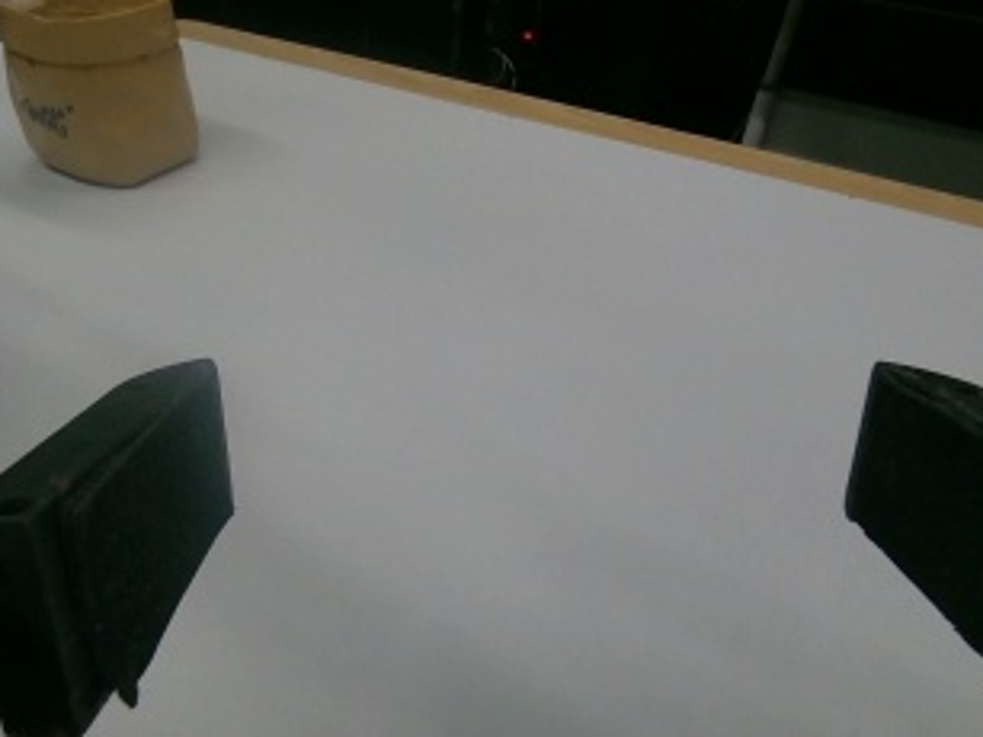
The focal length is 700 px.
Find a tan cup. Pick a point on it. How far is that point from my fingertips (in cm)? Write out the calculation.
Where the fingertips would meet: pixel (530, 402), depth ≈ 11.2 cm
Tan cup: pixel (100, 100), depth ≈ 30.6 cm
Ahead = object depth - fingertip depth = 30.6 - 11.2 = 19.4 cm
Right of the fingertips ≈ -17.5 cm
Down from the fingertips ≈ -12.2 cm
Total distance = sqrt(ahead^2 + right^2 + down^2) = sqrt(19.4^2 + (-17.5)^2 + (-12.2)^2) = 28.8 cm
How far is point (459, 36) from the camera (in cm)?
162.0
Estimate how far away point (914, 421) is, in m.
0.083
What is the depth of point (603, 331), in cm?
26.2
